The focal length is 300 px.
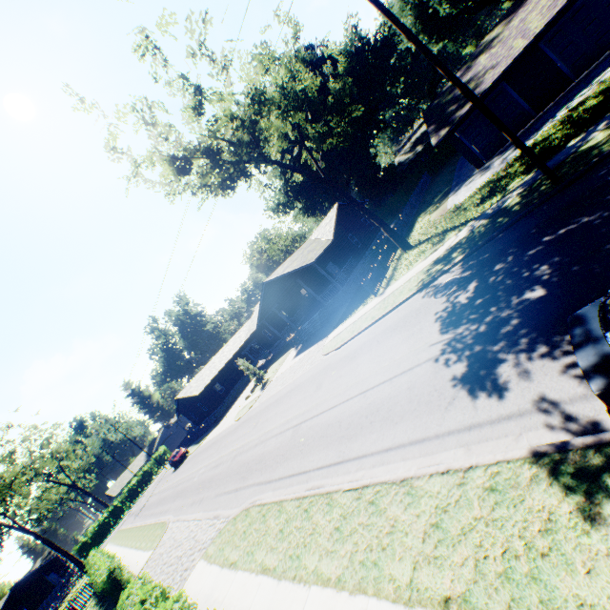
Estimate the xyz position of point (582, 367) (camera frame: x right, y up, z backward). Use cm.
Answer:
(324, -73, -355)

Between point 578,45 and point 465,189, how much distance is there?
8469 mm

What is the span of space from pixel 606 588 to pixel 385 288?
16.5m

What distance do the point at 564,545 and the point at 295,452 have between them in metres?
9.59

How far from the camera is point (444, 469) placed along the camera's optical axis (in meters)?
5.49

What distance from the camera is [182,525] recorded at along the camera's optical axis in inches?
698

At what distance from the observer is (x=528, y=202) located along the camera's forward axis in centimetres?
1063

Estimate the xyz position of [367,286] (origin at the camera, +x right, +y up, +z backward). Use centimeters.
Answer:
(391, 116, -1911)

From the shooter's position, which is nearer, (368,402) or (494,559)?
(494,559)

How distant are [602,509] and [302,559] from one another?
5.96 meters

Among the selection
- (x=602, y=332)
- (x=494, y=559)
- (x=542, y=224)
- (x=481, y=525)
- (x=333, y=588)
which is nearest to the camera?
(x=602, y=332)

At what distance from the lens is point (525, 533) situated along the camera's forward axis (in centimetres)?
381

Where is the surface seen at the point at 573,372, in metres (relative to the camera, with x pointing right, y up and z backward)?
(4.35, -1.09, -4.94)

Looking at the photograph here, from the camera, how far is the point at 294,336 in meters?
31.9

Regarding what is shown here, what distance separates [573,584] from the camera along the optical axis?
3154 millimetres

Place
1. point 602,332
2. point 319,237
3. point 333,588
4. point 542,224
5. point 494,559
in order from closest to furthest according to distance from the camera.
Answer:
point 602,332, point 494,559, point 333,588, point 542,224, point 319,237

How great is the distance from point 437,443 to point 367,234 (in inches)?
1157

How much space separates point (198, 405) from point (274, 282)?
27.3 m

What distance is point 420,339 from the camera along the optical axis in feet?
33.1

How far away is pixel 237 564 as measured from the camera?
29.9ft

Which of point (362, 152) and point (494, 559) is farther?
point (362, 152)

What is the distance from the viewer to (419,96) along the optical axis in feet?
241

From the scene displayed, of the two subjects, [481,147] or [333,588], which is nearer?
[333,588]
